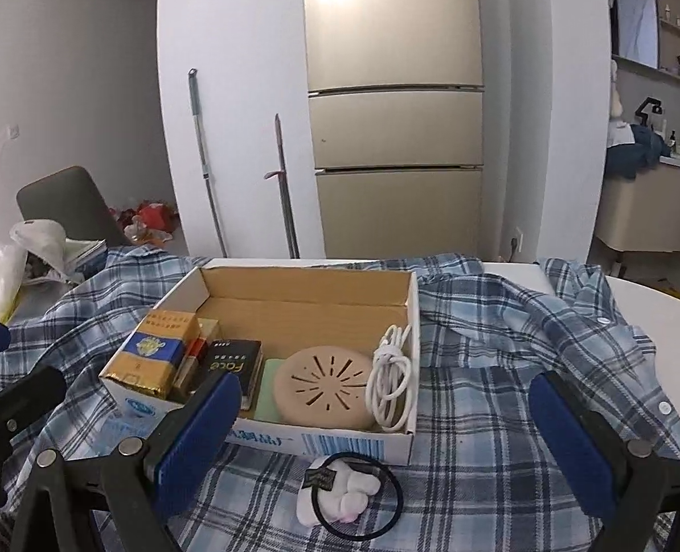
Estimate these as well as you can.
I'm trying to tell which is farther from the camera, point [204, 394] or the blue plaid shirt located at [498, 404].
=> the blue plaid shirt located at [498, 404]
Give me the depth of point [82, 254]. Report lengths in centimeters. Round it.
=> 48 centimeters
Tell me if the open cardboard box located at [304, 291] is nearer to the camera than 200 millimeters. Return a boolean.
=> false
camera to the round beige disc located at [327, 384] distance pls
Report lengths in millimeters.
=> 236 millimeters
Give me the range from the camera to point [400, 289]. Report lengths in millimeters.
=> 337 millimeters
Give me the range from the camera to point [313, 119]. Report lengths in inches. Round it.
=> 39 inches
